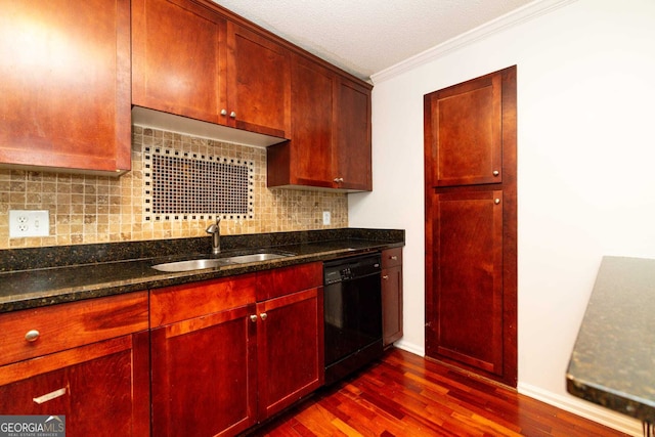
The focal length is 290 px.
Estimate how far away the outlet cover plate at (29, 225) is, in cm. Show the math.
Opposite edges: (8, 224), (49, 224)
Physical size ~ 18.8 cm
Size in the image = 49 - 8 = 41 px
Distance = focal length * physical size / size in the image = 290 * 18.8 / 41 = 133.0 cm
